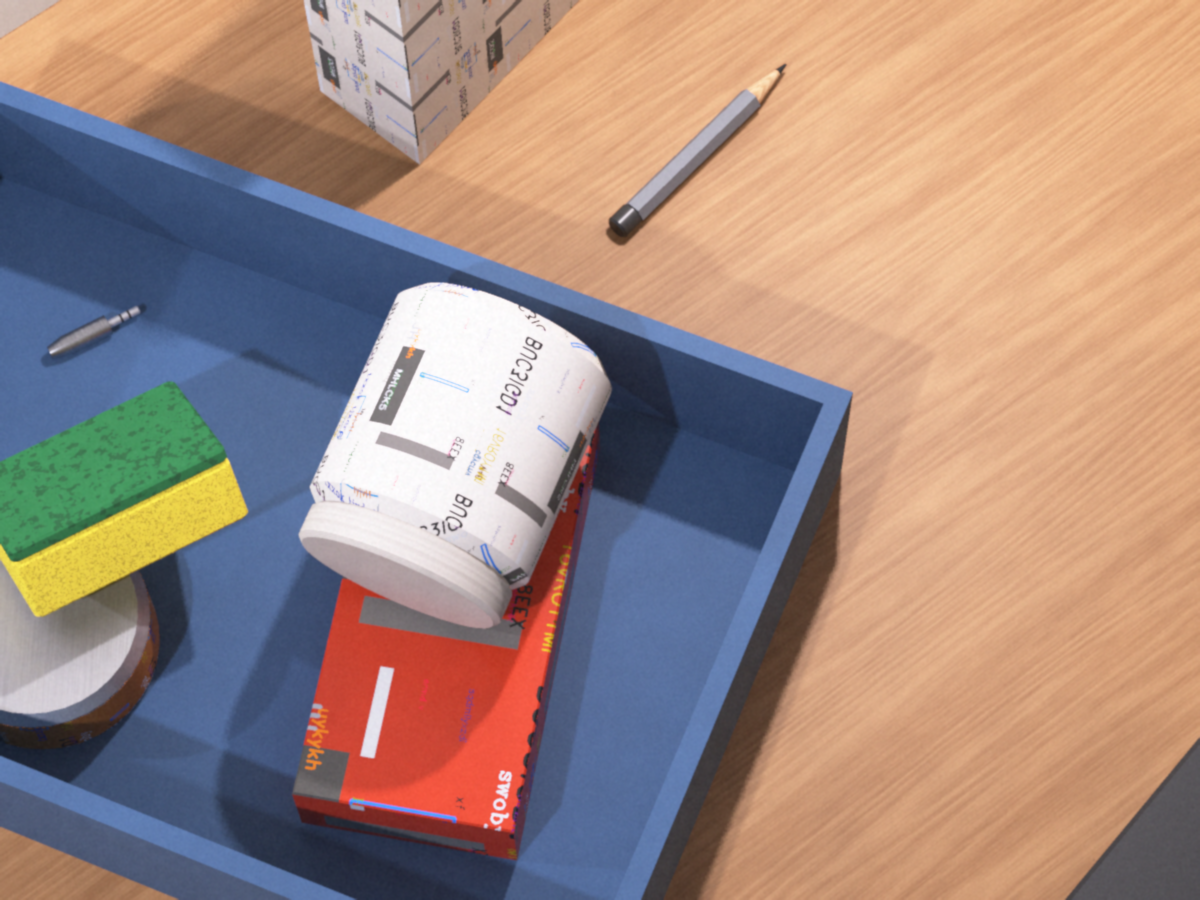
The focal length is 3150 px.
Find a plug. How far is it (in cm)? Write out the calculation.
Location: (88, 334)
Edges: (50, 353), (138, 309)
Apparent size = sqrt((138 - 50)**2 + (353 - 309)**2) = 98 px
Physical size ~ 4.0 cm
Depth = focal length * physical size / apparent size = 3150 * 4.0 / 98 = 128.6 cm
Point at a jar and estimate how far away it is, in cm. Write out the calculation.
Location: (455, 453)
Edges: (390, 599), (520, 306)
Apparent size = sqrt((520 - 390)**2 + (599 - 306)**2) = 321 px
Physical size ~ 12.4 cm
Depth = focal length * physical size / apparent size = 3150 * 12.4 / 321 = 121.7 cm
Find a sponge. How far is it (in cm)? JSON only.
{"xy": [112, 497], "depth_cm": 116.1}
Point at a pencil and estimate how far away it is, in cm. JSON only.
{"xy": [691, 155], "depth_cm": 130.9}
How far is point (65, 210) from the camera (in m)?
1.31
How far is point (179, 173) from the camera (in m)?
1.24
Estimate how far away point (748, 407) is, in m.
1.22
